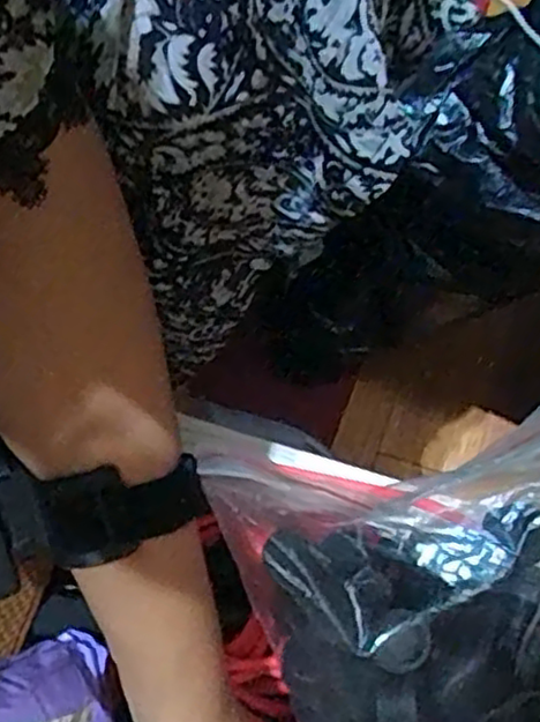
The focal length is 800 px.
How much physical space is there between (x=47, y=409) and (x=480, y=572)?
6.66 inches

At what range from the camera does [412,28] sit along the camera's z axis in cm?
31.0

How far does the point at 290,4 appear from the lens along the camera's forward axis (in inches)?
10.07

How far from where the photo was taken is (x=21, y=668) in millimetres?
333

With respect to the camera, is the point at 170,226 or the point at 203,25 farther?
the point at 170,226

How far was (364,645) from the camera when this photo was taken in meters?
0.296

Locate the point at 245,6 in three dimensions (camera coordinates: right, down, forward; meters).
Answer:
(-0.008, -0.112, 0.259)

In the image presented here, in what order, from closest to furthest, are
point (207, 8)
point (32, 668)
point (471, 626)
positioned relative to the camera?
point (207, 8) → point (471, 626) → point (32, 668)

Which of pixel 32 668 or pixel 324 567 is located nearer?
pixel 324 567

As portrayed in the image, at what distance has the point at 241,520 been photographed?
0.301 meters

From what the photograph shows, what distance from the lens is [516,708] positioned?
0.980ft

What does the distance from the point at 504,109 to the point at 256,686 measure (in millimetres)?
313

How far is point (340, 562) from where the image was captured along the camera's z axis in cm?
30.4

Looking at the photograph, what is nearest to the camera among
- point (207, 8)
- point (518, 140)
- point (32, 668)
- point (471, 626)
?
point (207, 8)

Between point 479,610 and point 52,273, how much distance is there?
197 millimetres

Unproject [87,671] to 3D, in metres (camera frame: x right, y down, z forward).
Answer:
(-0.083, 0.141, 0.355)

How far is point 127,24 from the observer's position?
10.18 inches

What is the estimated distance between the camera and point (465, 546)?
30.2 cm

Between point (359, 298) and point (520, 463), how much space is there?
30.4 centimetres

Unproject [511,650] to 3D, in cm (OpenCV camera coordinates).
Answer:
(9.0, 10.9, 29.9)

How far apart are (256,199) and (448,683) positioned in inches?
7.84

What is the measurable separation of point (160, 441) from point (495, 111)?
261 mm
